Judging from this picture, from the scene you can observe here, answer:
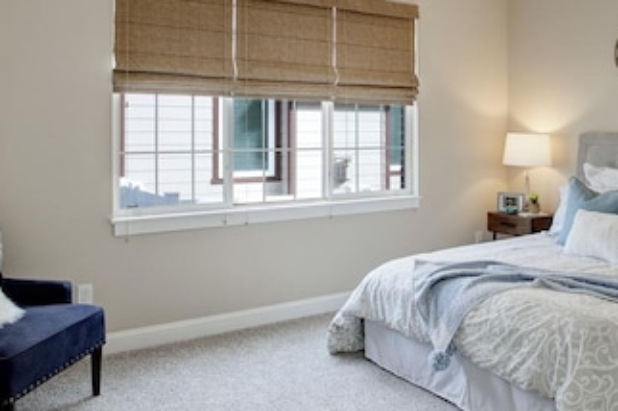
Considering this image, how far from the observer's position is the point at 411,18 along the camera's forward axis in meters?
4.72

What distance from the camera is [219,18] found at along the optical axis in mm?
3934

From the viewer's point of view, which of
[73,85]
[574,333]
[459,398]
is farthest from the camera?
[73,85]

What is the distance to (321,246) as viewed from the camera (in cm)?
455

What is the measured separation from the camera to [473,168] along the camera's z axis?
522 cm

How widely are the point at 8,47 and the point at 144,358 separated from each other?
1853mm

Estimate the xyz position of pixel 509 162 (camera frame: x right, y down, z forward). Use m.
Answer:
(1.62, -0.35, 4.98)

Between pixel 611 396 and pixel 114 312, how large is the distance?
2677mm

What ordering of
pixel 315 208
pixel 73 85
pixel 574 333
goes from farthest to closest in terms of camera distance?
pixel 315 208 → pixel 73 85 → pixel 574 333

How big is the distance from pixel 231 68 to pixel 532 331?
2413mm

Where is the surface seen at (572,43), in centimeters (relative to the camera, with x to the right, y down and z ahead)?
(210, -128, 477)

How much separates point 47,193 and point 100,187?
28 cm

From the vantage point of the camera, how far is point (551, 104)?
16.4 ft

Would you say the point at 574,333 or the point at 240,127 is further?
the point at 240,127

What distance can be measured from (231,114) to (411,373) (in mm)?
1938

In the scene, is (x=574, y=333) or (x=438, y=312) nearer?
(x=574, y=333)

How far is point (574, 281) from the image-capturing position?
2.89m

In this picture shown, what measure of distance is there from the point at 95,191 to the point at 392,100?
221 cm

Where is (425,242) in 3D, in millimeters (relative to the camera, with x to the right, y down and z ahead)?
(928, 284, 5033)

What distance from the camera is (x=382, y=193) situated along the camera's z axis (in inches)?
192

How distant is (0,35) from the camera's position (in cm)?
338

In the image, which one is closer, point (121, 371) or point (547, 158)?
point (121, 371)

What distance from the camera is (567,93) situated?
4.86 meters
